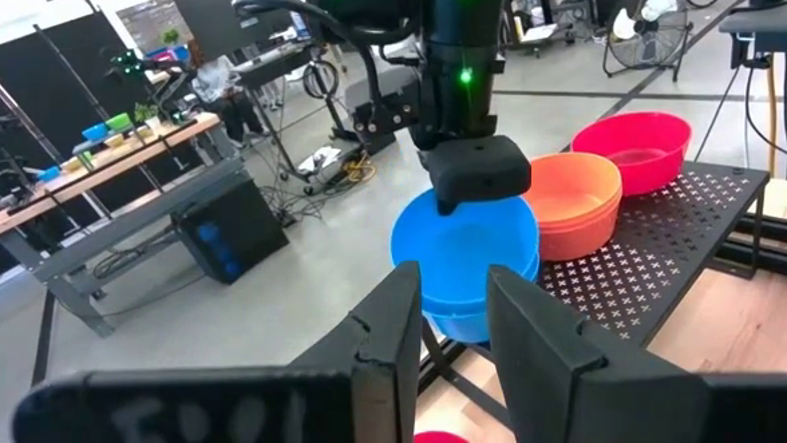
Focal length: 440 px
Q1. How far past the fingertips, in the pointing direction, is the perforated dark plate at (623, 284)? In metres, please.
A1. approximately 0.223 metres

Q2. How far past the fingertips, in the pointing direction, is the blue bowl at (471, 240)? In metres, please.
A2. approximately 0.265 metres

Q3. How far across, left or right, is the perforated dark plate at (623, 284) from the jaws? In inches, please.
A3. right by 6.4 inches

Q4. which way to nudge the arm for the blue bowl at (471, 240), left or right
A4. right

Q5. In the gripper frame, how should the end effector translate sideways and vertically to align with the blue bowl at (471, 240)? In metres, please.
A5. right by 0.038 metres; down by 0.109 metres

